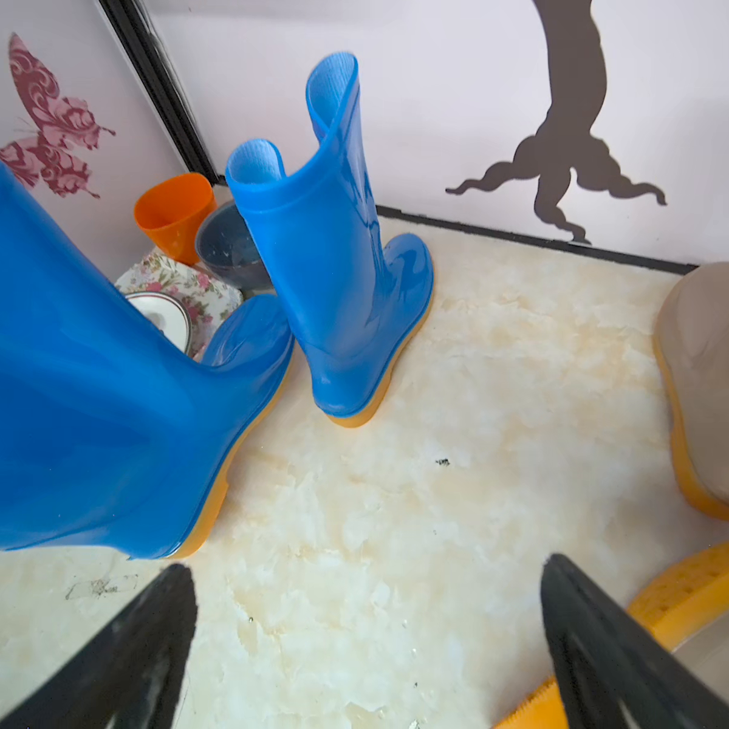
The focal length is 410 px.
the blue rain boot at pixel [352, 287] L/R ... left
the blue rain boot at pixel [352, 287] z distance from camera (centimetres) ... 29
